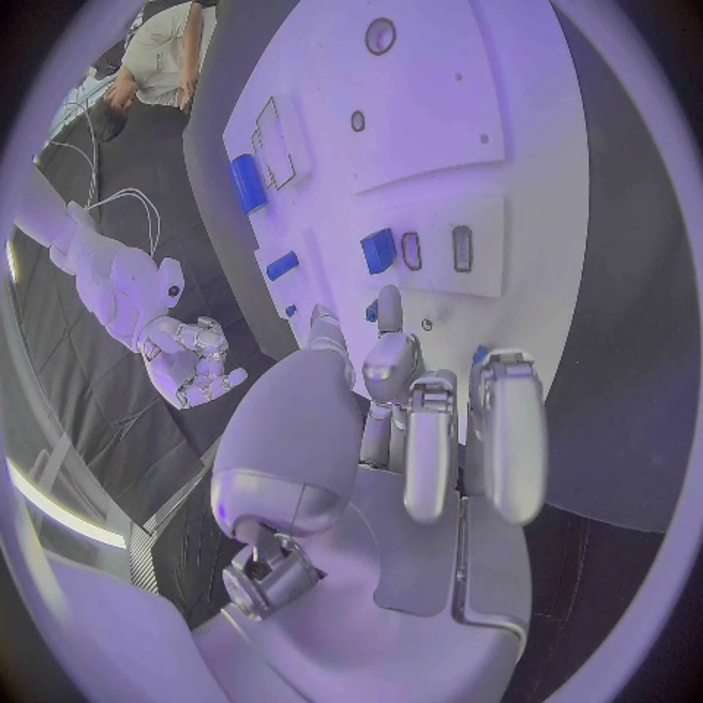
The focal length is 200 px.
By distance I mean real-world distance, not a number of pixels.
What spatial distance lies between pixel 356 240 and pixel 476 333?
0.119 meters

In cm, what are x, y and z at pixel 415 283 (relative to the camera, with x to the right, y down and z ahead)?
(4.8, -4.4, 14.7)

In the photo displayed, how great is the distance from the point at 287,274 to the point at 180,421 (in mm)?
1225

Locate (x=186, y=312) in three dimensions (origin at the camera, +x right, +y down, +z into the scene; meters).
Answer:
(-0.875, -0.174, 0.810)

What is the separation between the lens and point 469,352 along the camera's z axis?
149 millimetres

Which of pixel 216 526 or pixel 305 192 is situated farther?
pixel 216 526

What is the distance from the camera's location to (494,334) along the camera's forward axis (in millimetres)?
127

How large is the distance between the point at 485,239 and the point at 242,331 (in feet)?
4.242

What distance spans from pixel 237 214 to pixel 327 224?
256 millimetres

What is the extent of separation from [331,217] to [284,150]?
0.227ft

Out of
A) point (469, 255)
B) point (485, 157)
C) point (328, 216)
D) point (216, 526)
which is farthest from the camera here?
point (216, 526)

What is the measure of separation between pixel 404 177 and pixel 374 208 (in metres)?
0.038

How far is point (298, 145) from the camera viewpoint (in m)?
0.137

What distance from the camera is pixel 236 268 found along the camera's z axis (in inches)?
17.37

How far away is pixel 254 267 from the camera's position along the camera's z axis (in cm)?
36.6

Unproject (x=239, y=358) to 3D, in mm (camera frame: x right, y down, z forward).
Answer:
(-738, 20, 1151)

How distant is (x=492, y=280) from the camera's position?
104 millimetres

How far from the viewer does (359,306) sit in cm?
21.2

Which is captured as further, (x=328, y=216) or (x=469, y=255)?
(x=328, y=216)

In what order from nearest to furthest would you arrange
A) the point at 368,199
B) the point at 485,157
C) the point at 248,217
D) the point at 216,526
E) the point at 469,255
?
1. the point at 485,157
2. the point at 469,255
3. the point at 368,199
4. the point at 248,217
5. the point at 216,526

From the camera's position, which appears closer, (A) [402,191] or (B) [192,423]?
(A) [402,191]

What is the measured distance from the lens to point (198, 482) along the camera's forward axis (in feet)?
2.843

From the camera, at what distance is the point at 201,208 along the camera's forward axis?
1.408 feet
